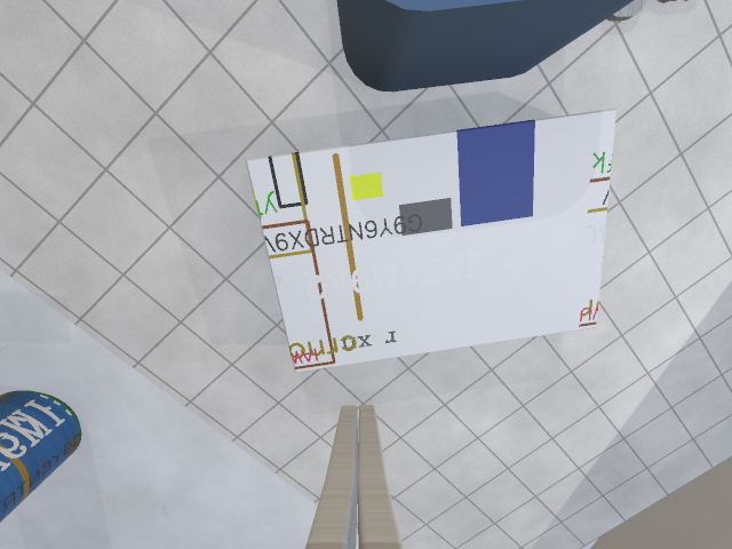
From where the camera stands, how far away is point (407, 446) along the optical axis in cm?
20.3

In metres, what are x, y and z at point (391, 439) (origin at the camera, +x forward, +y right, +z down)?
(0.201, 0.017, 0.112)

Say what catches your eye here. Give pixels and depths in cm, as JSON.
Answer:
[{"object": "box", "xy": [437, 238], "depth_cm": 13.6}]

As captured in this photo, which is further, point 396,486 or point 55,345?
point 396,486

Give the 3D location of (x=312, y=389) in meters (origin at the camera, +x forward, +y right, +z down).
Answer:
(0.187, -0.033, 0.072)

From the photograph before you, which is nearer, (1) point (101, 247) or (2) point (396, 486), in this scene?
(1) point (101, 247)

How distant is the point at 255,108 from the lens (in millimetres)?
142

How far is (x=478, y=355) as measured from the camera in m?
0.186

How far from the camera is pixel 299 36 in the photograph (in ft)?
0.443

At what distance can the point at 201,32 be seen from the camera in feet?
0.435

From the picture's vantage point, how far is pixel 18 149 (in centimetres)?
14.1

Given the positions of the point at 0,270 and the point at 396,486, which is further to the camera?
the point at 396,486

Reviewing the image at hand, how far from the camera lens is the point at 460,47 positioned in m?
0.103

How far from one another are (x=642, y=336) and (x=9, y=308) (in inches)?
14.72

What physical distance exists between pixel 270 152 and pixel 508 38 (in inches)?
4.28

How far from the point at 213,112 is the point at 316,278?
94 millimetres

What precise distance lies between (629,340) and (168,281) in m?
0.281

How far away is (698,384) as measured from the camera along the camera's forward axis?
203 millimetres
